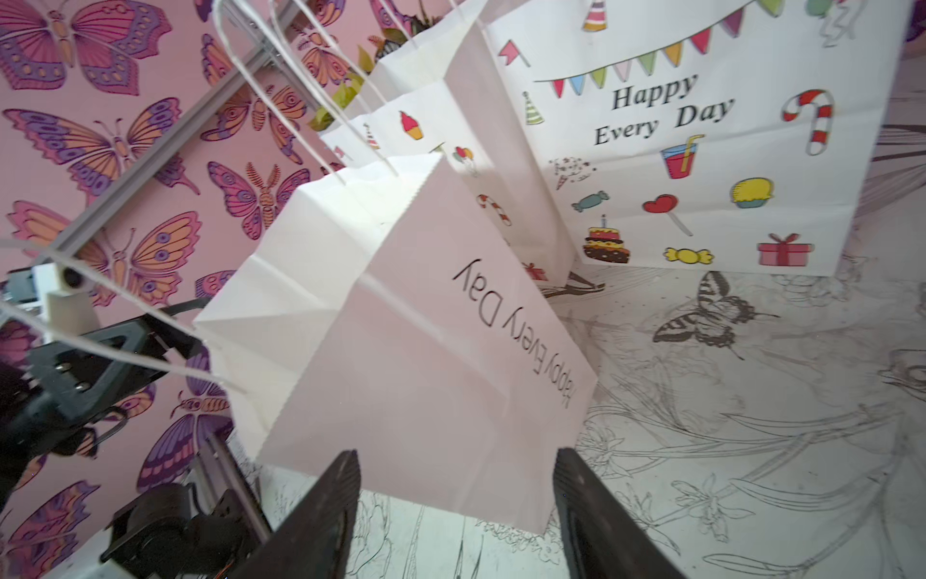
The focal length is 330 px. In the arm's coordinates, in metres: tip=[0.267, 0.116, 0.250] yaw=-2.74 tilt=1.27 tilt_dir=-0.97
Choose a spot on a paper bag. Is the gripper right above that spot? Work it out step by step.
Paper bag: at (387, 338)
Spot straight below the gripper: (632, 557)
Offset right in the picture ≈ -0.040 m
Offset up in the picture ≈ 0.057 m
Picture right, in the arm's axes = (cos(yaw), sin(yaw)) = (cos(-2.74), sin(-2.74)) = (-0.920, -0.391)
Picture up, in the arm's axes = (-sin(yaw), cos(yaw)) = (0.391, -0.920)
Move = offset right × picture right + offset up × picture up = -0.040 × (-0.920, -0.391) + 0.057 × (0.391, -0.920) = (0.059, -0.037) m
Target = tip + move = (0.267, 0.116) + (0.059, -0.037) = (0.326, 0.079) m
Distance to move = √(0.059² + (-0.037)²) = 0.070 m
Lined up (within 0.02 m)? 0.070 ≥ 0.02, so no
